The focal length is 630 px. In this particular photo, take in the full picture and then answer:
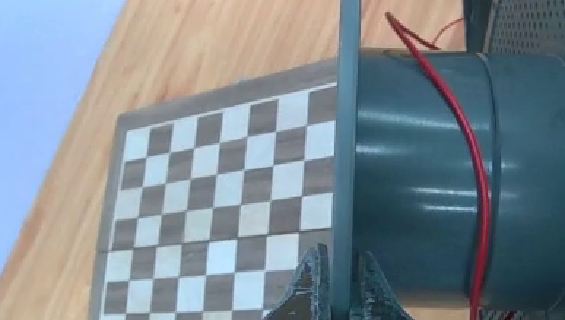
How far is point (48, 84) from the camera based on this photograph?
0.734 m

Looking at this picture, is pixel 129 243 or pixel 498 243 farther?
pixel 129 243

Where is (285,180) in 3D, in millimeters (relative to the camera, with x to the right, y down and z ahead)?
(4, 17, 510)

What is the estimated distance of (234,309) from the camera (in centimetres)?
50.1

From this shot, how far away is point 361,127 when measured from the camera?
0.524 feet

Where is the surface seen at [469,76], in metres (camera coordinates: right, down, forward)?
(0.050, -0.022, 0.166)

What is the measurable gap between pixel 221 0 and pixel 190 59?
2.67 inches

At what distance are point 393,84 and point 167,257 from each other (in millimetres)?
430

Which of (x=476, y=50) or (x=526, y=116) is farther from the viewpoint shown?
(x=476, y=50)

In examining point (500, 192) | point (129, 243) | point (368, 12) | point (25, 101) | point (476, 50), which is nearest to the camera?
point (500, 192)

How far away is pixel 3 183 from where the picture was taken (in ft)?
2.387

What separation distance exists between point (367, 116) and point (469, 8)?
18.1cm

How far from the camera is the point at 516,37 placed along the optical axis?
0.644 ft

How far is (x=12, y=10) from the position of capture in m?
0.686

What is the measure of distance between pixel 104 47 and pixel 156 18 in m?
0.086

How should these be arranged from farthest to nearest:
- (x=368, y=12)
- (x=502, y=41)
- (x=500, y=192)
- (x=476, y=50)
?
1. (x=368, y=12)
2. (x=476, y=50)
3. (x=502, y=41)
4. (x=500, y=192)

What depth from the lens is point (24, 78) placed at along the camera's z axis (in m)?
0.713

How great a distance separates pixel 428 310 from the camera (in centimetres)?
43.0

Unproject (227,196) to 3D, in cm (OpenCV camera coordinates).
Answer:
(-4.5, 3.1, 54.2)

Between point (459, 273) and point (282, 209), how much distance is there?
0.340m

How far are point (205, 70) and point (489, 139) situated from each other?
51.2cm

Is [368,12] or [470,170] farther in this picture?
[368,12]

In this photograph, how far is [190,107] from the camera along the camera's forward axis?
0.605 m
